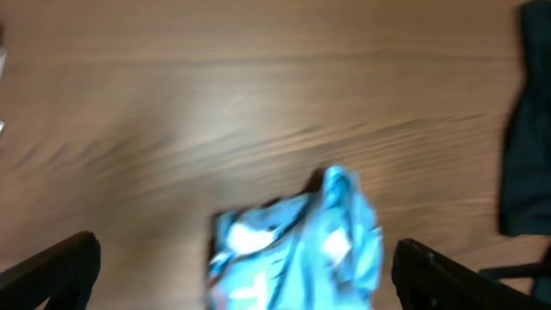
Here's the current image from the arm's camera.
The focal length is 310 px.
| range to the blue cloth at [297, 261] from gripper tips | 23.6 centimeters |
